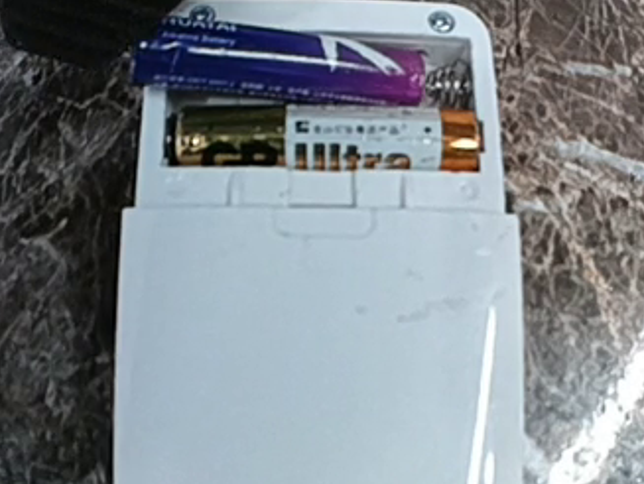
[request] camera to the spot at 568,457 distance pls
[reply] The depth is 9.9 centimeters.
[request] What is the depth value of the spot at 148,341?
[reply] 8.4 centimeters, roughly.
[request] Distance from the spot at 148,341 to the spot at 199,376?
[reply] Somewhere around 0.8 centimeters.
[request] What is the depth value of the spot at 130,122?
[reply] Somewhere near 10.9 centimeters.
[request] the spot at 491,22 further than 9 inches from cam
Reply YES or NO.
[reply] NO
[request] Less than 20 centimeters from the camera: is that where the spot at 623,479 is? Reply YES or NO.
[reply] YES
